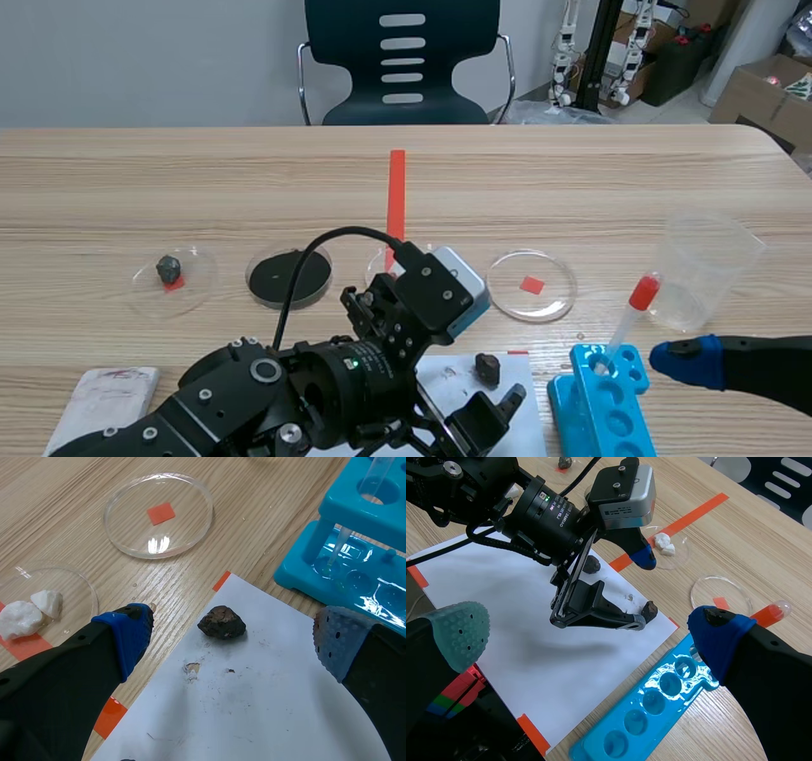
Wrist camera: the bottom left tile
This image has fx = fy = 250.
The small dark lumpy mineral @ (221, 622) is approximately 2.5 cm in width.
The distance from the camera to the white paper sheet @ (272, 710) comes out to 14.4 cm.
In camera coordinates, the small dark lumpy mineral @ (221, 622) has a depth of 14.6 cm.
